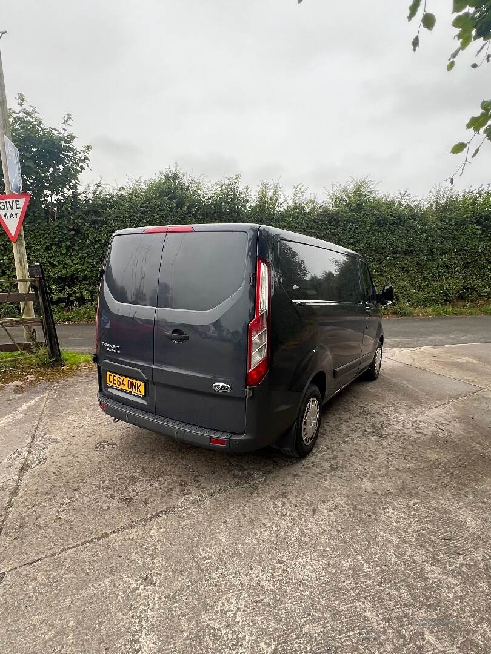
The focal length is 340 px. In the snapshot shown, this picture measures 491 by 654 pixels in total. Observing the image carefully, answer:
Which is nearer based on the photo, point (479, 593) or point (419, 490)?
point (479, 593)

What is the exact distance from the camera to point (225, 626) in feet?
5.13

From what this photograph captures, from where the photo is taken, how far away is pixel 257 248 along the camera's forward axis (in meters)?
2.29

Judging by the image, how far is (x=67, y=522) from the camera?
2186mm

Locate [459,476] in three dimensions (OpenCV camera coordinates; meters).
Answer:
(1.75, 1.22, 2.79)

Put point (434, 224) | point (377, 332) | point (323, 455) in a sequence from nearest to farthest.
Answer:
point (323, 455)
point (377, 332)
point (434, 224)

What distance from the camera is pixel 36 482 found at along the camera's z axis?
2.59 m

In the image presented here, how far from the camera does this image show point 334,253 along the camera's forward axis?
3.72 meters

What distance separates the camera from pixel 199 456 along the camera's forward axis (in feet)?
9.71

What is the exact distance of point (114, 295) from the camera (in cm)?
286

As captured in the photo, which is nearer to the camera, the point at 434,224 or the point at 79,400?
the point at 79,400

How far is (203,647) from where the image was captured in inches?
58.2

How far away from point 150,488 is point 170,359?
98cm

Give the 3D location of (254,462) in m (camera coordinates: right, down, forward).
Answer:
(0.07, 1.16, 2.89)

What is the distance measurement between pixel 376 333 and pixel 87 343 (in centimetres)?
560

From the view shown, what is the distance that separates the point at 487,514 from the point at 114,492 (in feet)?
8.60

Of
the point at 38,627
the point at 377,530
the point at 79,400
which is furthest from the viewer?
the point at 79,400

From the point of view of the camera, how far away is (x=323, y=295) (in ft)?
10.5

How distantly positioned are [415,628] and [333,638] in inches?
15.5

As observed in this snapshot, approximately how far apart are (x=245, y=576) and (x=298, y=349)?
4.87 feet

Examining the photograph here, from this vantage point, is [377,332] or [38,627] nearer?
[38,627]

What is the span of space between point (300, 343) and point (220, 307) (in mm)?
739

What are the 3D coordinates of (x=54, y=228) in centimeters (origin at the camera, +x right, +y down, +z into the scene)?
(-513, -265, 916)
